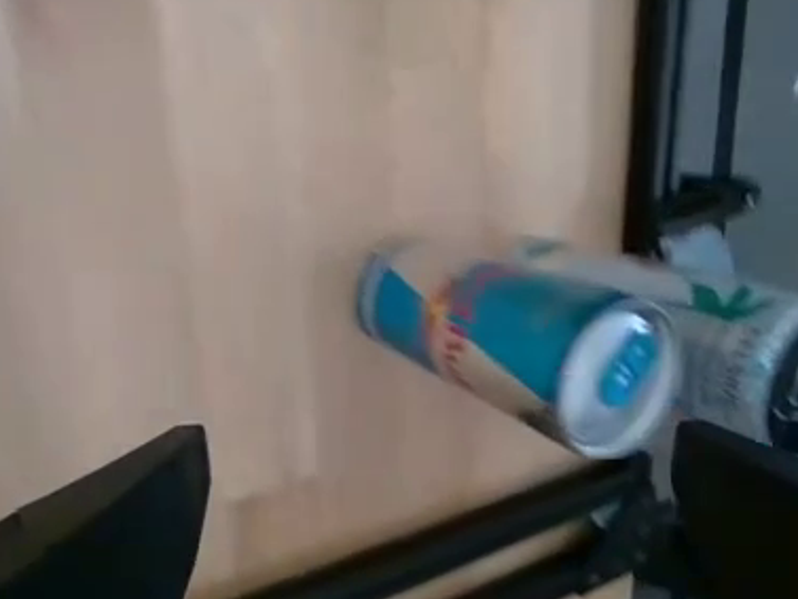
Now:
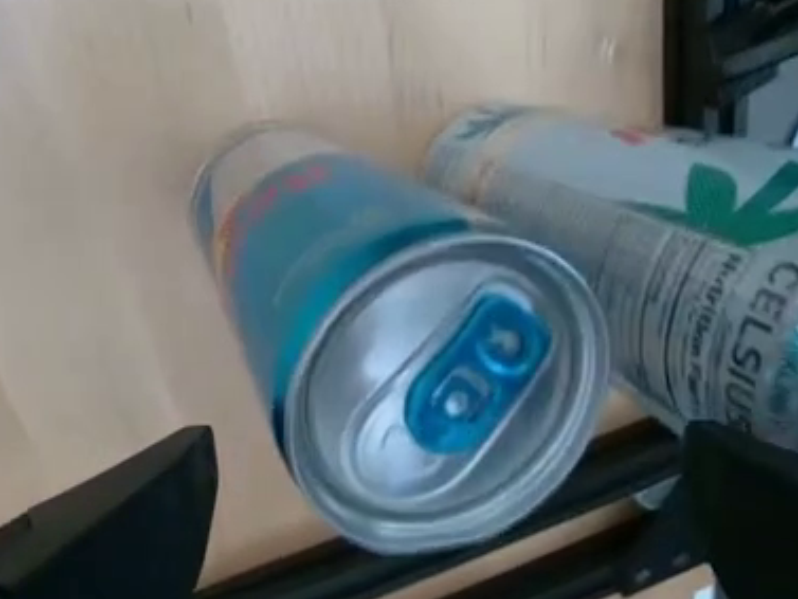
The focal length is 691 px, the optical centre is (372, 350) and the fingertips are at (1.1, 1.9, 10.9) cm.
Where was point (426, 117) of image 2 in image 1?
[497, 243]
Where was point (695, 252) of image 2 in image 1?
[701, 325]
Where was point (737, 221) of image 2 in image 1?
[721, 310]
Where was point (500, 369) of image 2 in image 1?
[637, 366]
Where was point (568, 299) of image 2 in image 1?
[662, 337]
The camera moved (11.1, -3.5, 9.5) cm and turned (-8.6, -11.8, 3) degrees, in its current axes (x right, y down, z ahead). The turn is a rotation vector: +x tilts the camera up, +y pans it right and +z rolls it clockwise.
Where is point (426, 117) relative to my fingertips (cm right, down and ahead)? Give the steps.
Match in image 1: (497, 243)
Lens distortion: small
With the camera's turn undone = (497, 243) rotated by (8.6, 11.8, -3) degrees = (651, 112)
Shift in x = 651 - 426 = 225 px
Pixels from centre = 651 - 372 = 279 px
Depth = (focal length × move right - pixels from centre × move ahead) / shift = (691 × 11.1 - 279 × 9.5) / 225 = (7670.1 - 2650.5) / 225 = 5019.6 / 225 = 22.3 cm
Right of the camera = (x - centre x) × depth / focal length = (426 - 372) × 22.3 / 691 = 1.7 cm
Down from the camera = (y - centre y) × depth / focal length = (117 - 350) × 22.3 / 691 = -7.5 cm
From the fingertips = (right, down, depth) - fingertips = (1.7, -7.5, 22.3) - (1.1, 1.9, 10.9) = (0.6, -9.4, 11.4) cm
Between the fingers? no
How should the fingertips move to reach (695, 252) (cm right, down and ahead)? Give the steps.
Match in image 1: (701, 325)
Lens distortion: small
With the camera's turn undone = (701, 325) rotated by (8.6, 11.8, -3) degrees = (902, 185)
Shift in x = 902 - 695 = 207 px
Pixels from centre = 902 - 372 = 530 px
Depth = (focal length × move right - pixels from centre × move ahead) / shift = (691 × 11.1 - 530 × 9.5) / 207 = (7670.1 - 5035) / 207 = 2635.1 / 207 = 12.7 cm
Right of the camera = (x - centre x) × depth / focal length = (695 - 372) × 12.7 / 691 = 5.9 cm
Down from the camera = (y - centre y) × depth / focal length = (252 - 350) × 12.7 / 691 = -1.8 cm
From the fingertips = (right, down, depth) - fingertips = (5.9, -1.8, 12.7) - (1.1, 1.9, 10.9) = (4.8, -3.7, 1.8) cm
Between the fingers? no
